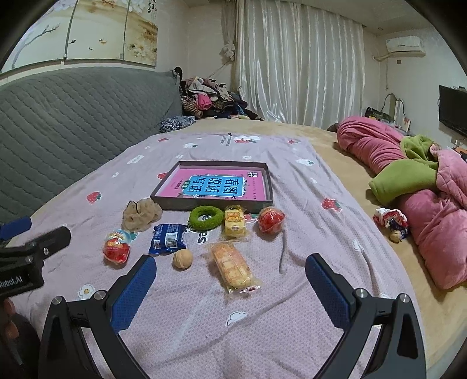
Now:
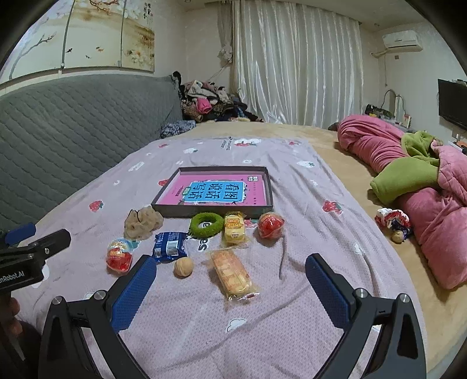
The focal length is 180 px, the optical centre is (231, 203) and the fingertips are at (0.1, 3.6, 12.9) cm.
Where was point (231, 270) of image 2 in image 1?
[232, 263]
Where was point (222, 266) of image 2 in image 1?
[222, 259]
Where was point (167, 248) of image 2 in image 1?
[166, 240]
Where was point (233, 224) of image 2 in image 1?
[233, 218]
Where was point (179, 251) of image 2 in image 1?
[178, 243]
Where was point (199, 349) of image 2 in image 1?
[199, 343]
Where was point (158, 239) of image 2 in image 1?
[157, 230]
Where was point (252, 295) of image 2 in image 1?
[252, 288]
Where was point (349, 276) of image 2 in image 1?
[349, 272]
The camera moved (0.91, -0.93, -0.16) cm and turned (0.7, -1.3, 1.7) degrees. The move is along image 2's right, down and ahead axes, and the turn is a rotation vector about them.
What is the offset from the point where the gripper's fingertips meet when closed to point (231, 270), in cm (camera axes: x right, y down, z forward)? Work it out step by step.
Match in image 1: (232, 263)
Lens distortion: small
Corrected for the turn = (232, 263) rotated by (-0.7, 1.3, -1.7) degrees = (238, 265)
Disparity in x = 238 - 231 = 7 px, too small to triangulate
Depth by eye ≈ 25.0 cm
Right of the camera ≈ 0.0 cm
Down from the camera ≈ 9.8 cm
Offset = (right, down, depth) - fingertips = (0.0, 9.8, 25.0) - (0.1, 3.6, 12.9) = (-0.1, 6.2, 12.1) cm
Is that point where the fingertips would close? no
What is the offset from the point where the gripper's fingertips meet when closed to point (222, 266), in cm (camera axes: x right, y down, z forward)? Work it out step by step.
Match in image 1: (222, 259)
Lens distortion: small
Corrected for the turn = (222, 259) rotated by (-0.7, 1.3, -1.7) degrees = (228, 262)
Disparity in x = 228 - 222 = 6 px, too small to triangulate
Depth by eye ≈ 25.6 cm
Right of the camera ≈ -1.4 cm
Down from the camera ≈ 9.4 cm
Offset = (right, down, depth) - fingertips = (-1.4, 9.4, 25.6) - (0.1, 3.6, 12.9) = (-1.5, 5.8, 12.7) cm
Is that point where the fingertips would close? no
